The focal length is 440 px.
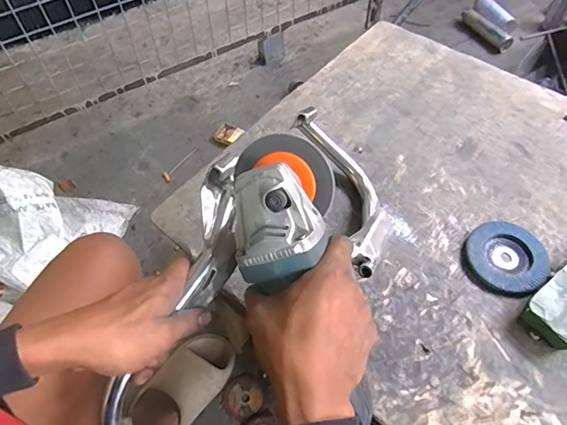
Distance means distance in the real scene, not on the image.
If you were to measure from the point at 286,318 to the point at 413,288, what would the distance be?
272 millimetres

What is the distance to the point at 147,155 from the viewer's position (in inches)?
50.48

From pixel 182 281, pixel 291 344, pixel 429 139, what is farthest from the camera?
pixel 429 139

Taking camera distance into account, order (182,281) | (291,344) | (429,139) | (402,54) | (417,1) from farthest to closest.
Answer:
(417,1)
(402,54)
(429,139)
(182,281)
(291,344)

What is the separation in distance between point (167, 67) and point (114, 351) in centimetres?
114.9

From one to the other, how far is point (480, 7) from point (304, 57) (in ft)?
2.271

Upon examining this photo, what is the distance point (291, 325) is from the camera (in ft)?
1.070

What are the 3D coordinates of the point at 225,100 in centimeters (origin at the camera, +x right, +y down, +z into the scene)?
(-18.5, -35.7, 140.6)

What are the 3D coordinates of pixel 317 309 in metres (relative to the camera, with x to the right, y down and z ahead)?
(0.025, 0.072, 0.329)

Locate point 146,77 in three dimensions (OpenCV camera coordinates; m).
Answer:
(-0.396, -0.387, 1.270)

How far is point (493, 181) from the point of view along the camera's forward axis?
64.0 cm

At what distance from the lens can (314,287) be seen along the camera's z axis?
33.2cm

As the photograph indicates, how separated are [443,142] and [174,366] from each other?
0.648 meters

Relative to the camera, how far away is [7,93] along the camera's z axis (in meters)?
1.121

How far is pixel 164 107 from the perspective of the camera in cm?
140.7

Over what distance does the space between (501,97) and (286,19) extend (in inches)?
35.40

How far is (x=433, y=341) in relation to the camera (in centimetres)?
51.2

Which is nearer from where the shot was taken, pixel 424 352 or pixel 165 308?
pixel 165 308

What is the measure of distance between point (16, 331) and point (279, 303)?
0.187 meters

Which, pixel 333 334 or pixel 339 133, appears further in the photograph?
pixel 339 133

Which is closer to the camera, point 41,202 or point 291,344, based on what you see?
point 291,344

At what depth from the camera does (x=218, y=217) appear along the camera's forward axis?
0.426m

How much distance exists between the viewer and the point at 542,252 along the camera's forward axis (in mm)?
564
